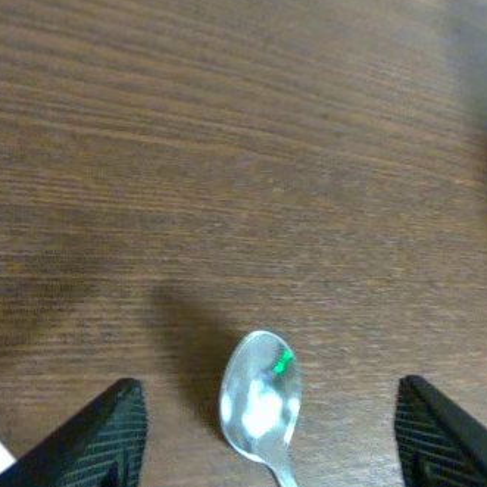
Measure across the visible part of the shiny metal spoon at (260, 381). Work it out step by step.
True size ≈ 3.7 cm
Edge pixels: (260, 331), (260, 462)
Size in pixels = 462 − 331 = 131 px
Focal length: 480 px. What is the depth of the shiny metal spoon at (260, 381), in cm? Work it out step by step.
Distance from the camera = focal length × true size / size in pixels = 480 × 3.7 / 131 = 13.6 cm
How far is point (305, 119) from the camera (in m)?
0.186
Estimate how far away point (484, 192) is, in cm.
22.5
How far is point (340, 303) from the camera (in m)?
0.169
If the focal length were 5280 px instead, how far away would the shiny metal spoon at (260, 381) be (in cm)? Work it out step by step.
Distance from the camera = focal length × true size / size in pixels = 5280 × 3.7 / 131 = 149.1 cm
